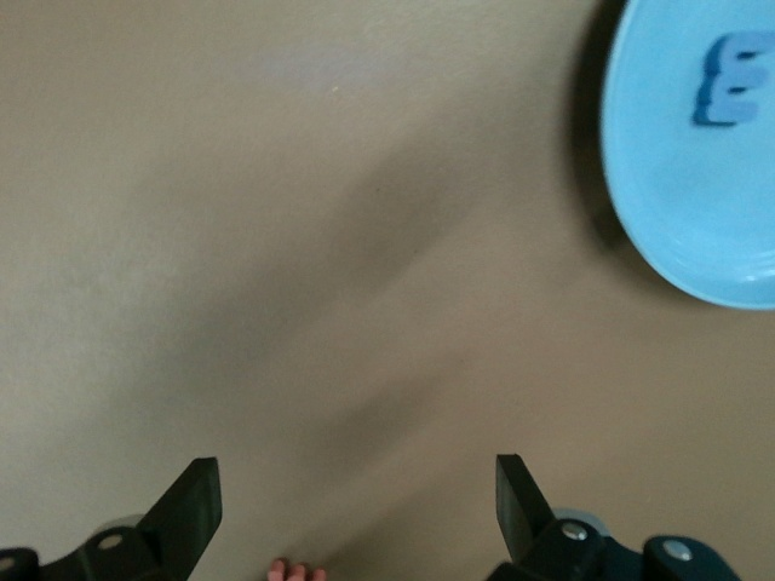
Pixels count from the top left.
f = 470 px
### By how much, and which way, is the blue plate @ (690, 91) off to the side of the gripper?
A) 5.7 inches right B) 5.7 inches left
A)

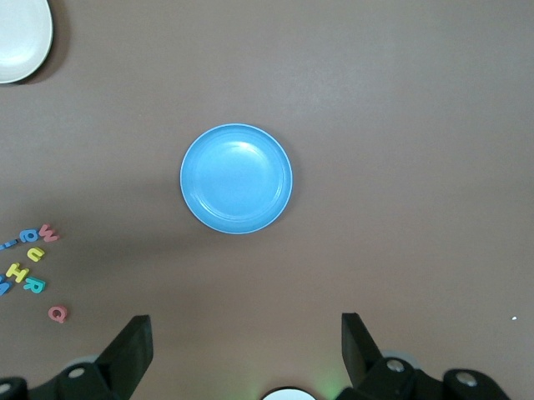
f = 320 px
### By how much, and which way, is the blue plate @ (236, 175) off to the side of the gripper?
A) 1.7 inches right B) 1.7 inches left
B)

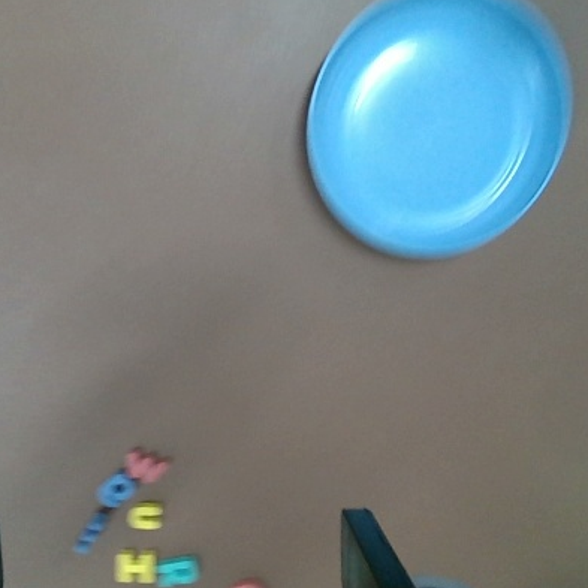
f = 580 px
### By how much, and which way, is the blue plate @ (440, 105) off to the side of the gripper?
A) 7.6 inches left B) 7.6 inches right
B)

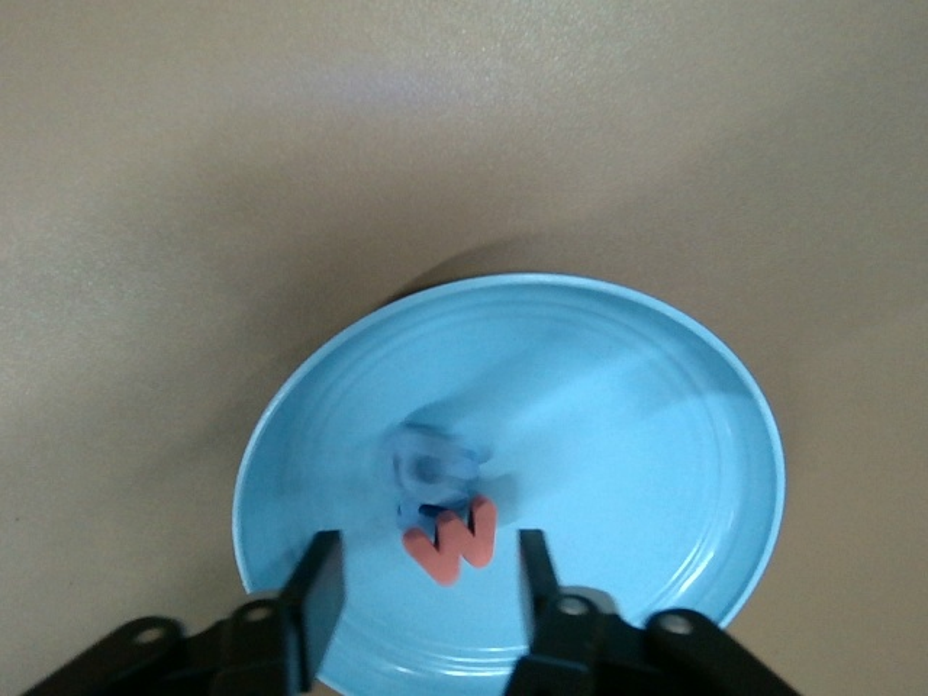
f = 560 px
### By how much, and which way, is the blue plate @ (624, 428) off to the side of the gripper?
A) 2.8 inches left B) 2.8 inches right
B)

